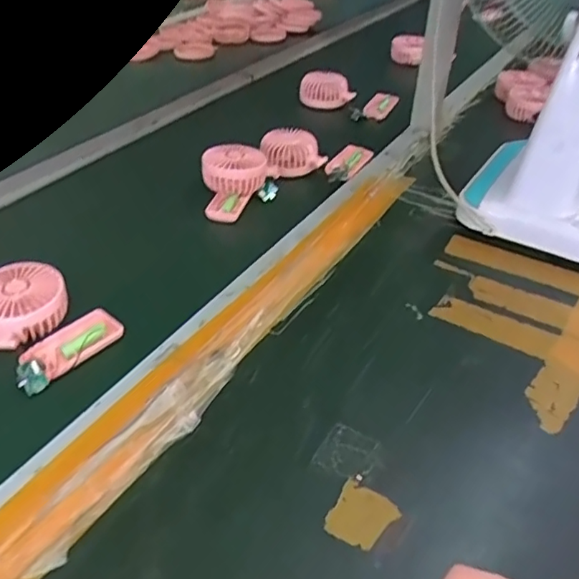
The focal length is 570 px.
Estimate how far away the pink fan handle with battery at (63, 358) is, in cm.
56.2
